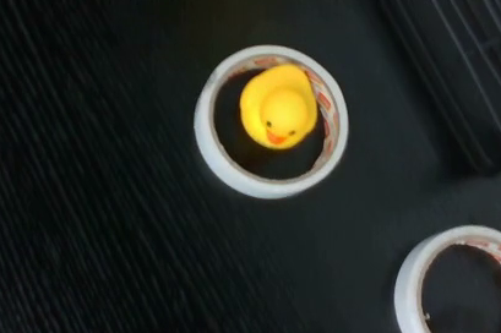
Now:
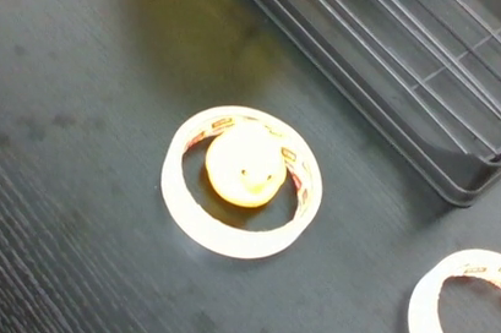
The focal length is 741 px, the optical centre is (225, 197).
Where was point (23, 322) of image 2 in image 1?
[48, 229]
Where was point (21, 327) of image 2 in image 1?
[45, 232]
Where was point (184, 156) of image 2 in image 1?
[222, 90]
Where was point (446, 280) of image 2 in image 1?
[446, 248]
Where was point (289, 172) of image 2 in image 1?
[322, 117]
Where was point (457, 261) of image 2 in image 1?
[463, 233]
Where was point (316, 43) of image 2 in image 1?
out of view
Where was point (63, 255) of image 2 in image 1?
[91, 171]
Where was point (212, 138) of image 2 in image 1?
[252, 75]
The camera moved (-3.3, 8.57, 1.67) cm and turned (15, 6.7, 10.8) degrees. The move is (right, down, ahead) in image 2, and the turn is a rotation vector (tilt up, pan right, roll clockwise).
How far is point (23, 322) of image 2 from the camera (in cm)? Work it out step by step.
Same point in image 1: (48, 229)
Lens distortion: small
Corrected for the turn = (48, 229) rotated by (-15, -6.7, -10.8) degrees = (-30, 480)
Parallax in y = 480 - 322 = 158 px
Pixels from centre = 480 - 197 = 283 px
Depth = (focal length * move down - pixels from centre * move ahead) / parallax = (741 * 8.57 - 283 * 1.67) / 158 = (6350.37 - 472.61) / 158 = 5877.76 / 158 = 37.2 cm
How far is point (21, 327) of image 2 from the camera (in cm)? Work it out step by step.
Same point in image 1: (45, 232)
Lens distortion: small
Corrected for the turn = (45, 232) rotated by (-15, -6.7, -10.8) degrees = (-33, 484)
Parallax in y = 484 - 327 = 157 px
Pixels from centre = 484 - 197 = 287 px
Depth = (focal length * move down - pixels from centre * move ahead) / parallax = (741 * 8.57 - 287 * 1.67) / 157 = (6350.37 - 479.29) / 157 = 5871.08 / 157 = 37.4 cm
